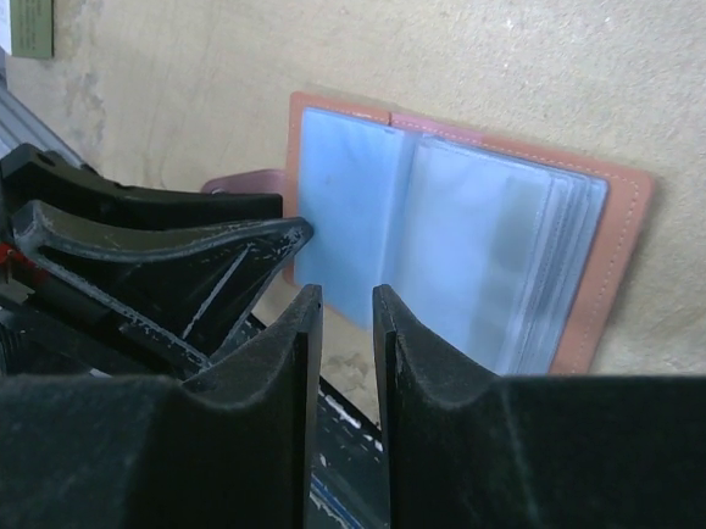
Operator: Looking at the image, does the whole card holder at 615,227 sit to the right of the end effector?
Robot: yes
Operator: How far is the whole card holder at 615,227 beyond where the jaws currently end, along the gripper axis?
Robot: roughly 2.0 centimetres
